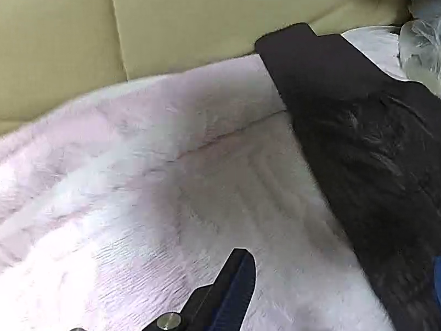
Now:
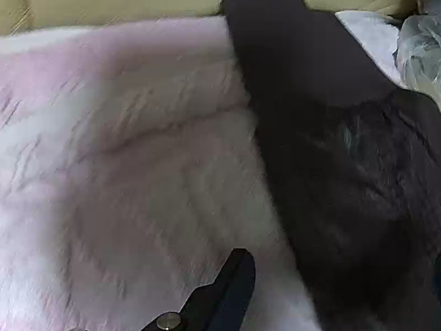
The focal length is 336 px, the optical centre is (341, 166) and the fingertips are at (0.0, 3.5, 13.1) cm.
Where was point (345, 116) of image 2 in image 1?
[349, 106]
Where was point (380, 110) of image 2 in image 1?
[377, 98]
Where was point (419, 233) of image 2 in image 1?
[419, 178]
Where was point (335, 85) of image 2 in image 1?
[342, 86]
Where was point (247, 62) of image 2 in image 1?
[280, 82]
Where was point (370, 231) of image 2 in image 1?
[380, 185]
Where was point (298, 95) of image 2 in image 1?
[318, 100]
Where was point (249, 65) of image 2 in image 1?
[282, 84]
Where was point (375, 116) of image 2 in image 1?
[373, 103]
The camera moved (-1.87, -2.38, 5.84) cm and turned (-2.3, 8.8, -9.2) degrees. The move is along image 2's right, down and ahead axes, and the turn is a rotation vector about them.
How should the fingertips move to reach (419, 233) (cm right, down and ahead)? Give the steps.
In image 1: (419, 178)
Lens distortion: small
With the camera's turn undone = (419, 178) rotated by (2.3, -8.8, 9.2) degrees = (364, 172)
Disparity in y = 172 - 233 = -61 px
Pixels from centre = 172 - 166 = 6 px
Depth = (focal length × move down - pixels from centre × move ahead) / disparity = (336 × (-2.38) - 6 × 5.84) / (-61) = (-799.68 - 35.04) / (-61) = -834.72 / (-61) = 13.7 cm
Right of the camera = (x - centre x) × depth / focal length = (419 - 341) × 13.7 / 336 = 3.2 cm
Down from the camera = (y - centre y) × depth / focal length = (233 - 166) × 13.7 / 336 = 2.7 cm
From the fingertips = (right, down, depth) - fingertips = (3.2, 2.7, 13.7) - (0.0, 3.5, 13.1) = (3.2, -0.8, 0.6) cm
If I closed now, would that point be between the fingertips? maybe
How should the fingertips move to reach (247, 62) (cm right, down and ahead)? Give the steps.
In image 1: (280, 82)
Lens distortion: too large to triangulate
Depth by eye ≈ 13.6 cm
Right of the camera ≈ -4.1 cm
Down from the camera ≈ -4.5 cm
From the fingertips = (right, down, depth) - fingertips = (-4.1, -4.5, 13.6) - (0.0, 3.5, 13.1) = (-4.1, -8.0, 0.5) cm
If I closed now, would that point be between the fingertips? no
